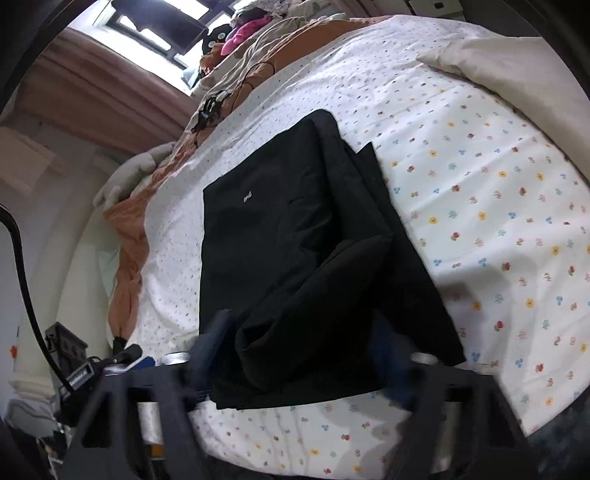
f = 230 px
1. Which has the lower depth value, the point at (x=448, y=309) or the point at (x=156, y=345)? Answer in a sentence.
Of the point at (x=448, y=309) and the point at (x=156, y=345), nearest the camera position is the point at (x=448, y=309).
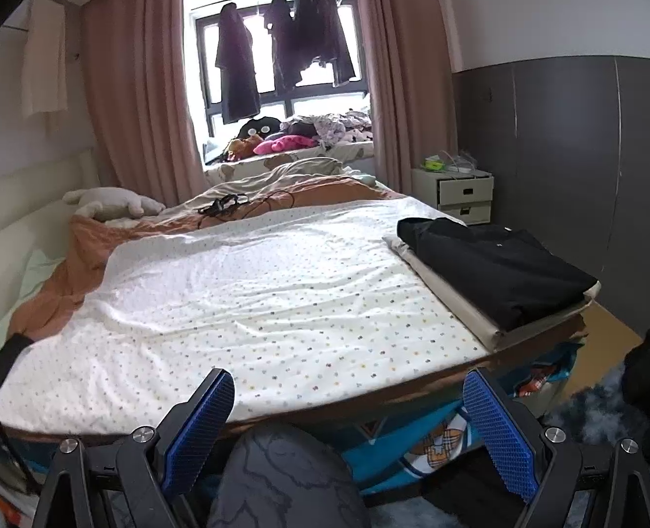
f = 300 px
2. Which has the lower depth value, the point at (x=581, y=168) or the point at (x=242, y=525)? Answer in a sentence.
Of the point at (x=581, y=168) and the point at (x=242, y=525), nearest the camera position is the point at (x=242, y=525).
